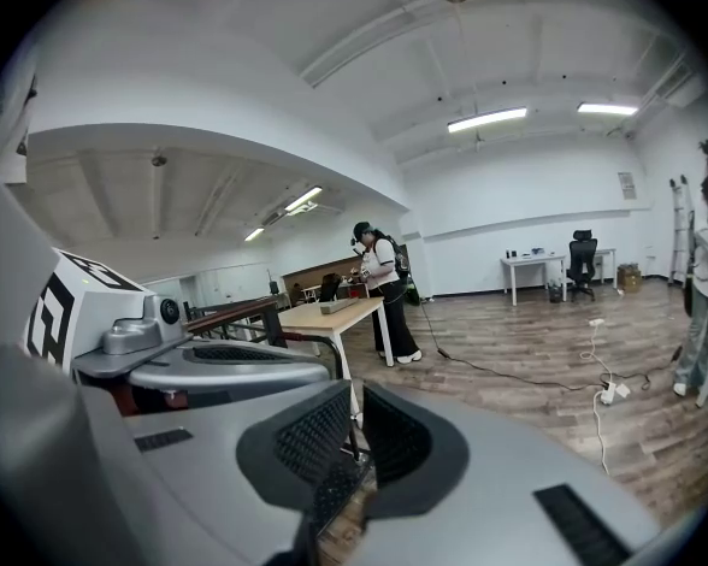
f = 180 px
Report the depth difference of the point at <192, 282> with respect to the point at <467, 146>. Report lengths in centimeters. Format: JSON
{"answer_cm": 207}

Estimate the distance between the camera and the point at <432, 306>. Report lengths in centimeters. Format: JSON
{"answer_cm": 370}

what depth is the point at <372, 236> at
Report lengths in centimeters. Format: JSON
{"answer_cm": 182}

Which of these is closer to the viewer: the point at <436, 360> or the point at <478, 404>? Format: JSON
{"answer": "point at <478, 404>"}

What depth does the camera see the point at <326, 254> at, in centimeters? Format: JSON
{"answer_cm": 580}

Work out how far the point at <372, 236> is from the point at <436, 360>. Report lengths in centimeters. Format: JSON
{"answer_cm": 146}

